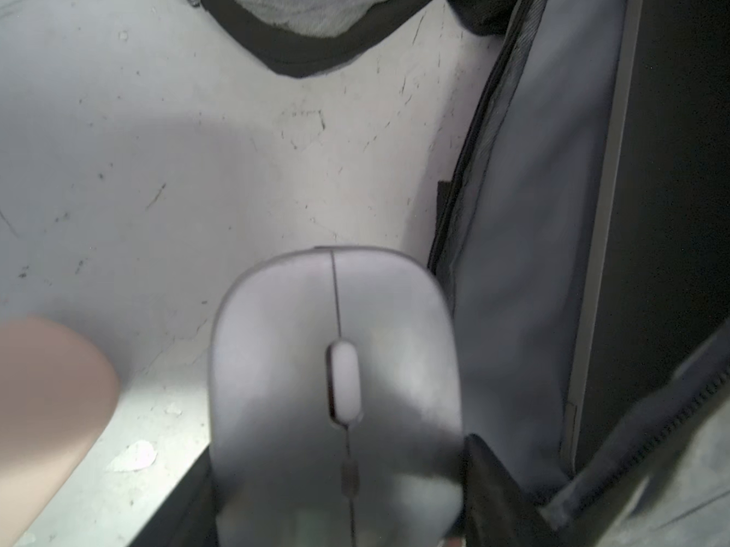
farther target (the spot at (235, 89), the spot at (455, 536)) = the spot at (235, 89)
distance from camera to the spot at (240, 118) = 16.6 cm
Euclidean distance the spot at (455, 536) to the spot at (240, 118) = 16.6 cm
